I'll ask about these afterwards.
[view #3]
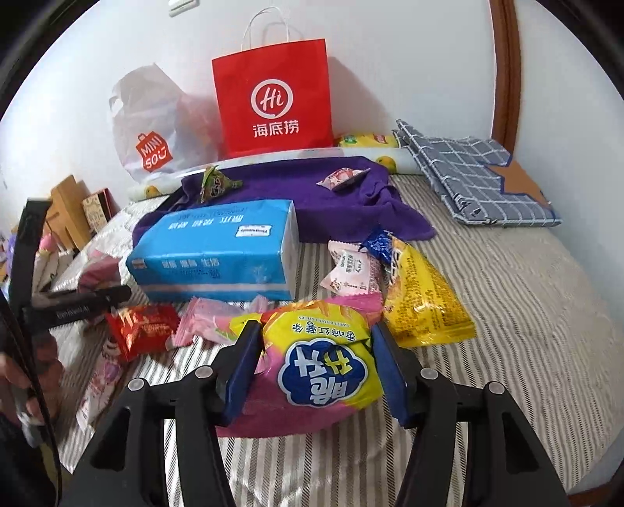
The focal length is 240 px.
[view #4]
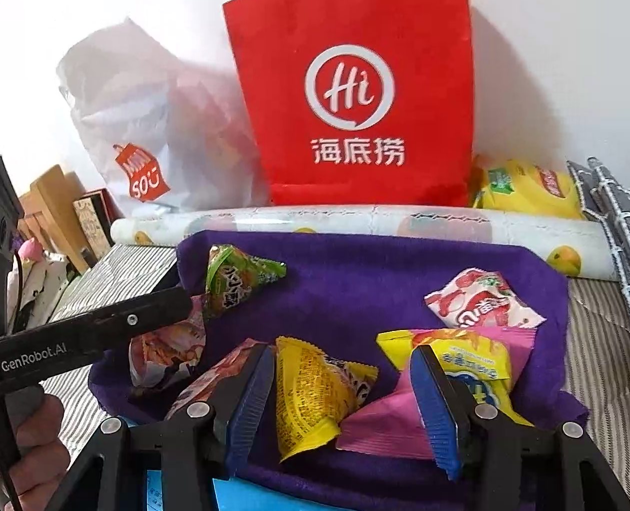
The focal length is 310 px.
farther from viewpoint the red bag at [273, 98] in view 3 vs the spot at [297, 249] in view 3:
The red bag at [273, 98] in view 3
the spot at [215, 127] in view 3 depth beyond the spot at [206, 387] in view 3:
15.8 in
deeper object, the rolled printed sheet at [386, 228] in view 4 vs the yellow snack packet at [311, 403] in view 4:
The rolled printed sheet
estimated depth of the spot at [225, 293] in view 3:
7.5 in
